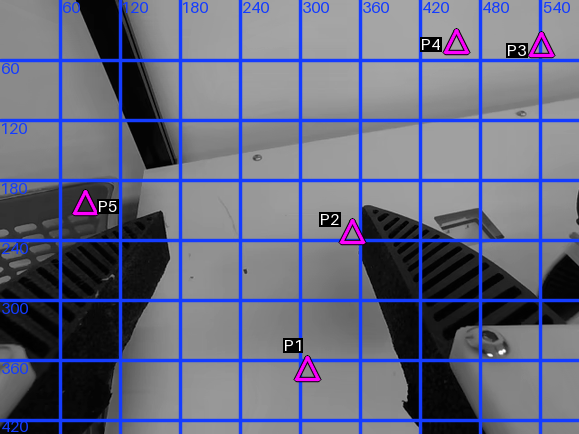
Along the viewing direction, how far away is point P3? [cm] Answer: approx. 52.2 cm
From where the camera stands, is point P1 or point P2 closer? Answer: point P1
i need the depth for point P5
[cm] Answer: approx. 41.1 cm
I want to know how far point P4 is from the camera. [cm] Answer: approx. 50.0 cm
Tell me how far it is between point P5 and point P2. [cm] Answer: approx. 31.3 cm
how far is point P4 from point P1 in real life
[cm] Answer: approx. 48.2 cm
